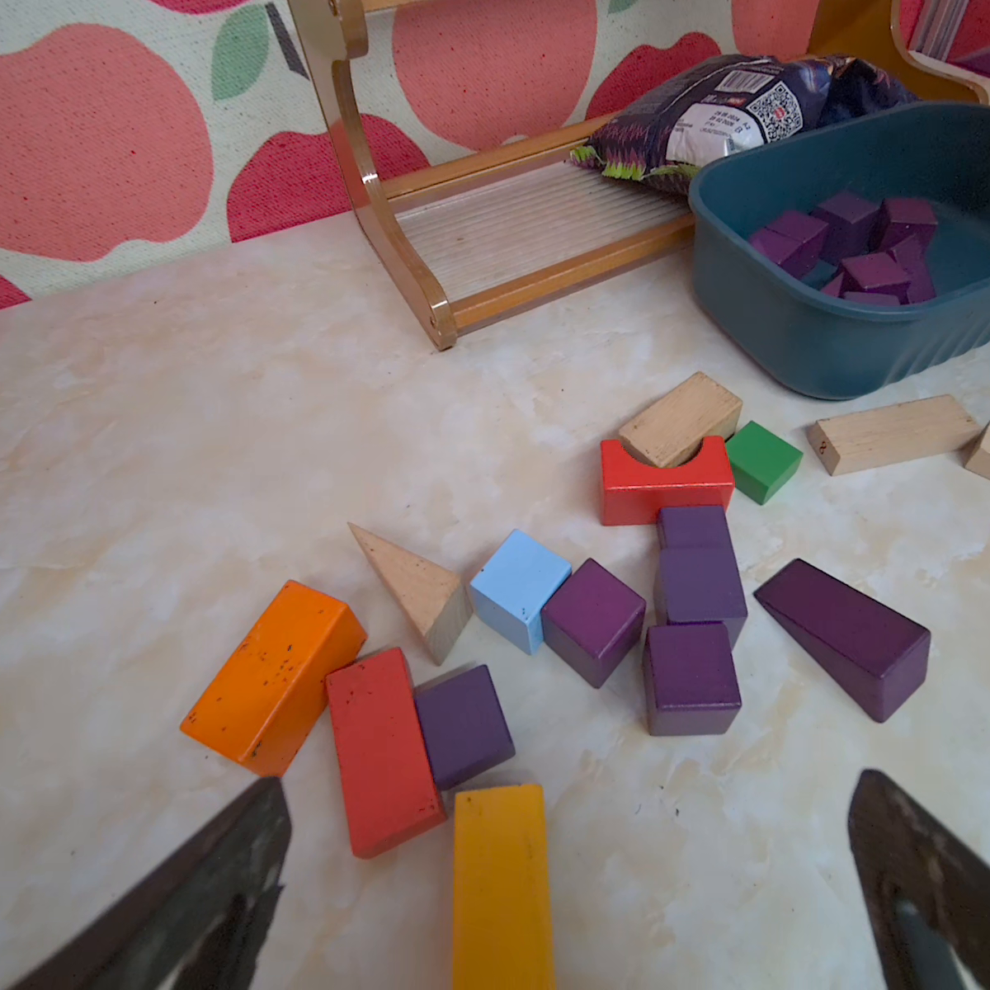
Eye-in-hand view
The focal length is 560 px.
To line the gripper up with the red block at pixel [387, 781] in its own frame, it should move 6.0 cm left and 8.3 cm down.
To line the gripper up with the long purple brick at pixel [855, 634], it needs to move 11.3 cm right.
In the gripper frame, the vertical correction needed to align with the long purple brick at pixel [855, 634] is 5.6 cm down.
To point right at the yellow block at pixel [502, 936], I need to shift 1.7 cm left and 9.7 cm down.
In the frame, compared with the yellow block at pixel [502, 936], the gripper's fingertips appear higher.
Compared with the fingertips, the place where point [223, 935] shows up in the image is lower.
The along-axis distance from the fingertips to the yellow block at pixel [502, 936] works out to 2.7 cm.
